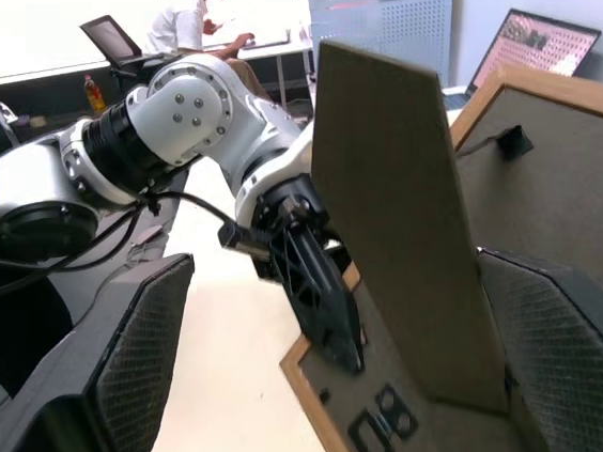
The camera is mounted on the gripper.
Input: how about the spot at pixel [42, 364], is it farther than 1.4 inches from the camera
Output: yes
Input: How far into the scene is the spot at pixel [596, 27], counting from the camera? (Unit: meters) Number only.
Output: 0.829
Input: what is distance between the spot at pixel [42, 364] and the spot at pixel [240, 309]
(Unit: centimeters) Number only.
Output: 31.5
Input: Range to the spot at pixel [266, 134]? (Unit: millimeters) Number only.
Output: 275
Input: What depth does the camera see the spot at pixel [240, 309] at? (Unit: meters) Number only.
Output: 0.371
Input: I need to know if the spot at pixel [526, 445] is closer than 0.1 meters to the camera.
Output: no
